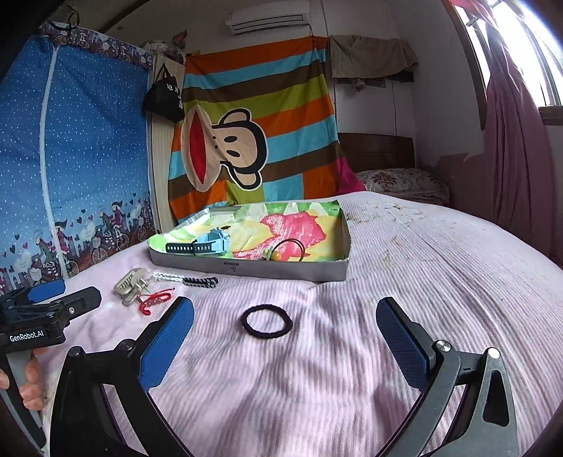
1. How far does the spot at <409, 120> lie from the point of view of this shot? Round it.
5 ft
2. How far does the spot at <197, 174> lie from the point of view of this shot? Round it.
4 ft
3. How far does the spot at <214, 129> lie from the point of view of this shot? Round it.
5 ft
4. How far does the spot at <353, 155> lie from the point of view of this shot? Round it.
5 ft
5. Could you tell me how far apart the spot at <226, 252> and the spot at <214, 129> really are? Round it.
5 ft
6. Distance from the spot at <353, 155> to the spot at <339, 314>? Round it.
5 ft
